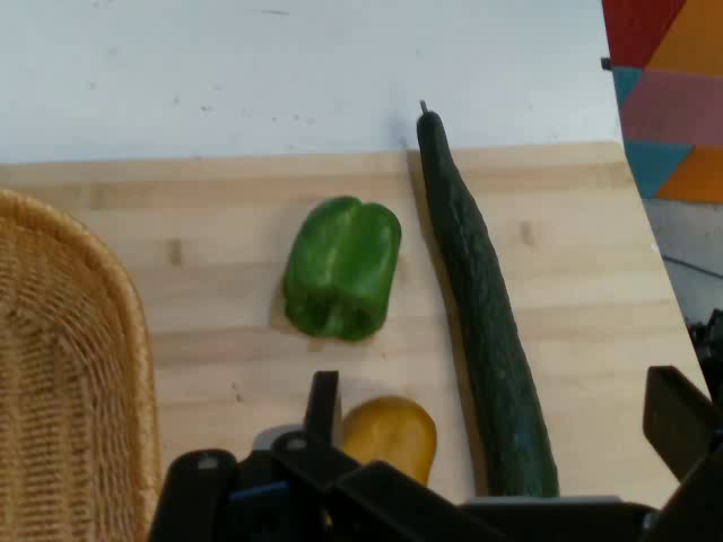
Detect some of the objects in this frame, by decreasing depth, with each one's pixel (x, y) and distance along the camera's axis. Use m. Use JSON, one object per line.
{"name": "green bell pepper", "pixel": [342, 260], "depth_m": 0.403}
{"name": "brown wicker basket", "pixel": [79, 447], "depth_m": 0.394}
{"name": "dark green cucumber", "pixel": [520, 461], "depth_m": 0.380}
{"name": "yellow mango", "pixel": [399, 433], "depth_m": 0.371}

